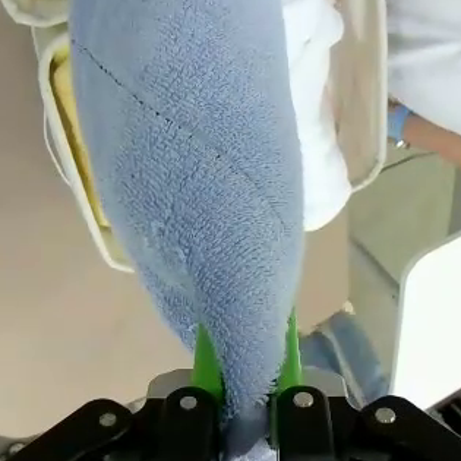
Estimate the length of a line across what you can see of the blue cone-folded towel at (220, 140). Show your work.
Physical size: about 6.8 cm
Endpoints: (89, 150), (297, 135)
Apparent size = sqrt((297 - 89)^2 + (150 - 135)^2) = 209 px
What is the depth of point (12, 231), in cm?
53.1
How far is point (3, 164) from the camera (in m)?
0.491
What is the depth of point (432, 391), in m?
1.177
